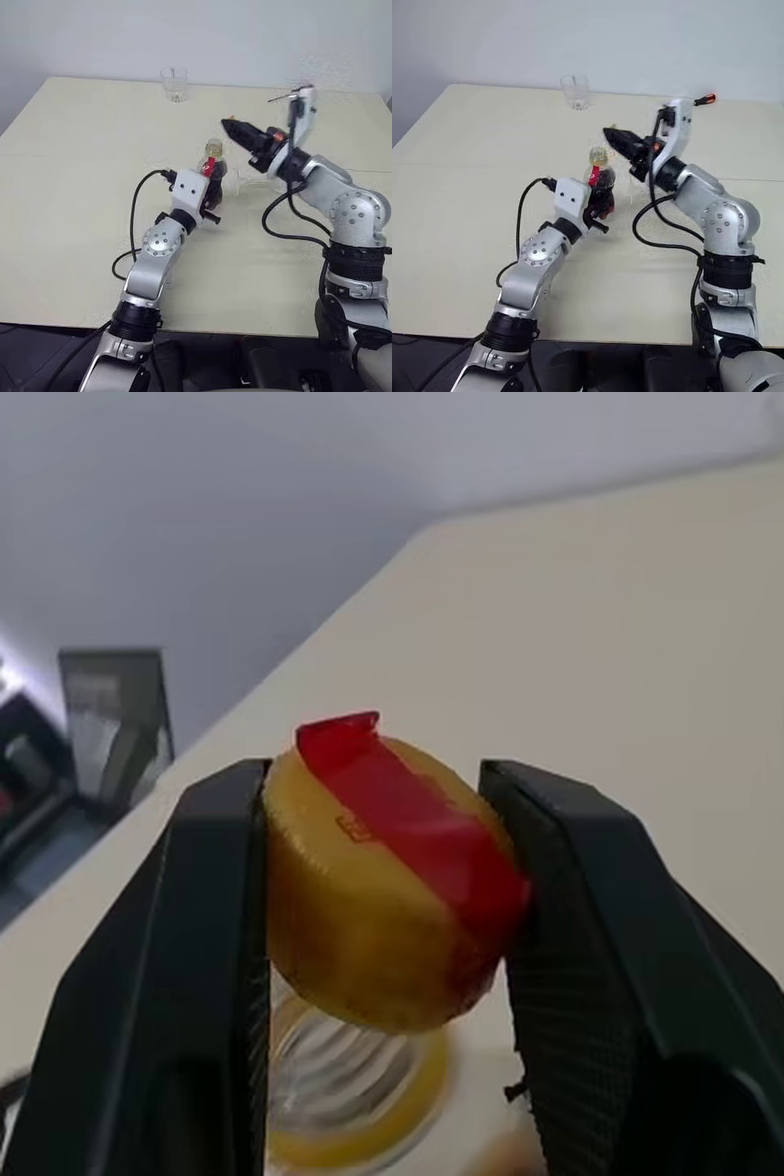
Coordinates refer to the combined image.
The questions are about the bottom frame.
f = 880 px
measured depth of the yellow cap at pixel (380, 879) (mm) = 77
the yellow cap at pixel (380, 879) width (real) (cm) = 2.7
